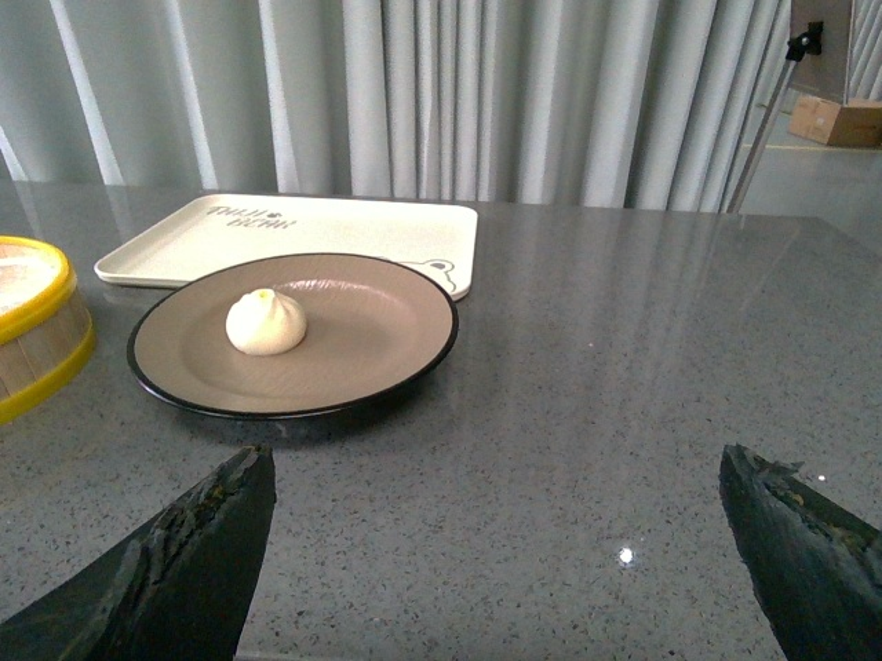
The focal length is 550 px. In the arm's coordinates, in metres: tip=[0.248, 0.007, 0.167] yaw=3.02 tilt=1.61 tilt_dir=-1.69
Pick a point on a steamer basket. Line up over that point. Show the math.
Steamer basket: at (47, 333)
Spot straight below the gripper: below the image
Error right in the image ≈ -0.280 m
Error up in the image ≈ 0.251 m
Image right, in the arm's axes = (cos(yaw), sin(yaw)) = (cos(3.02), sin(3.02)) = (-0.993, 0.121)
Image up, in the arm's axes = (-sin(yaw), cos(yaw)) = (-0.121, -0.993)
Move = error right · image right + error up · image up = -0.280 · (-0.993, 0.121) + 0.251 · (-0.121, -0.993) = (0.248, -0.283) m
Goal = tip + move = (0.248, 0.007) + (0.248, -0.283) = (0.496, -0.276) m
Length of the move = √(0.248² + (-0.283)²) = 0.376 m
Already lined up (within 0.02 m)? 0.376 ≥ 0.02, so no
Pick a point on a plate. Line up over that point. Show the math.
Plate: at (381, 322)
Spot straight below the gripper: below the image
Error right in the image ≈ -0.058 m
Error up in the image ≈ 0.305 m
Image right, in the arm's axes = (cos(yaw), sin(yaw)) = (cos(3.02), sin(3.02)) = (-0.993, 0.121)
Image up, in the arm's axes = (-sin(yaw), cos(yaw)) = (-0.121, -0.993)
Move = error right · image right + error up · image up = -0.058 · (-0.993, 0.121) + 0.305 · (-0.121, -0.993) = (0.021, -0.310) m
Goal = tip + move = (0.248, 0.007) + (0.021, -0.310) = (0.269, -0.303) m
Length of the move = √(0.021² + (-0.310)²) = 0.311 m
Already lined up (within 0.02 m)? 0.311 ≥ 0.02, so no
